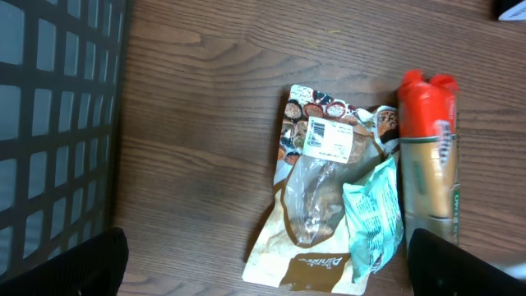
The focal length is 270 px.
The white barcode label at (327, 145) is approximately 1.9 inches in width.
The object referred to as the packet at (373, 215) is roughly 4.3 inches long.
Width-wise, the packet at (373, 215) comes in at 2.3 inches.
